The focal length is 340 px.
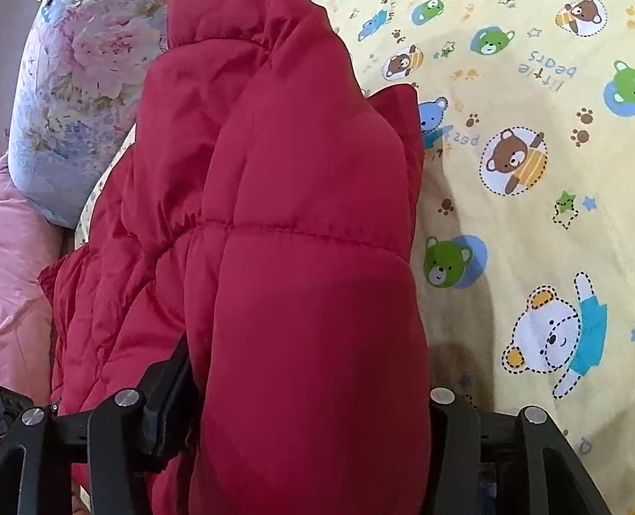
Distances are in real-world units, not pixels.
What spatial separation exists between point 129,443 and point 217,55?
13.8 cm

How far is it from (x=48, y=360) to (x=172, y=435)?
826 millimetres

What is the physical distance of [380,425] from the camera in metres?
0.068

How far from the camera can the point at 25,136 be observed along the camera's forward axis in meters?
0.514

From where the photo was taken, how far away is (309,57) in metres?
0.102

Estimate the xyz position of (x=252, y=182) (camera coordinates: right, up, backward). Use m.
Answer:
(-0.018, 0.021, -0.092)

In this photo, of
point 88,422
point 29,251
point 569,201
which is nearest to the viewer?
point 88,422

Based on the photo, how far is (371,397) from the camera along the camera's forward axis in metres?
0.071

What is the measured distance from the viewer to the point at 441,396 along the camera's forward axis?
8.0 cm

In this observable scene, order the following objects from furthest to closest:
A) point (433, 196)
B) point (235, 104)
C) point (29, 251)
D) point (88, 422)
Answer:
point (29, 251), point (433, 196), point (235, 104), point (88, 422)

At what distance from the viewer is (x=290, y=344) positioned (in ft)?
0.247

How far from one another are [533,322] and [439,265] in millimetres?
46

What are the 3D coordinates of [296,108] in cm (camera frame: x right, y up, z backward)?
(-0.6, 4.5, -9.5)

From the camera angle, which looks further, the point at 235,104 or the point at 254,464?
the point at 235,104

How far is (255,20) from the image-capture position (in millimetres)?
112

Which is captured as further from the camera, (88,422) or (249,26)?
(249,26)

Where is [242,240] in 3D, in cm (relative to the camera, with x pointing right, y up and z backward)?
(-2.0, 0.5, -9.0)

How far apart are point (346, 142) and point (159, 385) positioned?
8.2cm

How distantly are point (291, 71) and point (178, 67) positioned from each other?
0.199 ft

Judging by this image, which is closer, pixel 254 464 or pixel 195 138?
pixel 254 464

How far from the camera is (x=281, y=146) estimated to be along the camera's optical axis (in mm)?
92

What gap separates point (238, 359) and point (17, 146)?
882mm

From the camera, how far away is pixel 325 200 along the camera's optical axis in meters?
0.085
